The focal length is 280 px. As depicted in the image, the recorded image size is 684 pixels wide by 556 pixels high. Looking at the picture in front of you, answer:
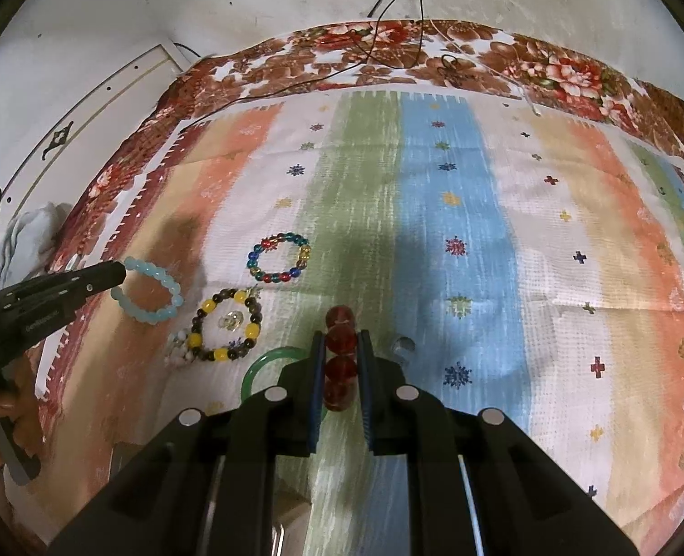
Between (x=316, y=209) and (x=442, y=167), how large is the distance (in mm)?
161

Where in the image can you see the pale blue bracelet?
[150,298]

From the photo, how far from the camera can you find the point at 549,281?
208 millimetres

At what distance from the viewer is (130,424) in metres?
0.195

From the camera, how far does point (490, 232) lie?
0.247m

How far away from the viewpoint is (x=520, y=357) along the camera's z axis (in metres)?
0.184

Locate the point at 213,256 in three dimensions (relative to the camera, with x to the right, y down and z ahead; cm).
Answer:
(-14.7, -2.4, 29.5)

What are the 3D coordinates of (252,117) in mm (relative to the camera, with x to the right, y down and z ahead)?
(-176, -314, 462)

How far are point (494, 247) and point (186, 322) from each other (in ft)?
1.040

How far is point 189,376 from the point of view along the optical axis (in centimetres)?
22.3

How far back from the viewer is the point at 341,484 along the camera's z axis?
0.164 meters

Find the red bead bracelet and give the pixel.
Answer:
[342, 366]

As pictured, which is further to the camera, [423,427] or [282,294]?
[282,294]

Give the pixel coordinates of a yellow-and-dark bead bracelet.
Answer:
(227, 326)

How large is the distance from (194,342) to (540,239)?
362 millimetres

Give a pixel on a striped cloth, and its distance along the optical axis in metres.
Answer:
[570,275], 0.205 metres

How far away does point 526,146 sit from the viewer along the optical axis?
308mm

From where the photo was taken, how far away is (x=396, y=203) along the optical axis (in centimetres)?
28.7

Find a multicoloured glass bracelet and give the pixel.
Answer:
(279,258)

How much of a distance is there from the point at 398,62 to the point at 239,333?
2.130 ft

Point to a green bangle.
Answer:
(263, 366)

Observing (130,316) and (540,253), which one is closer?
(540,253)

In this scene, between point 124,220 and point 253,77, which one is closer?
point 124,220
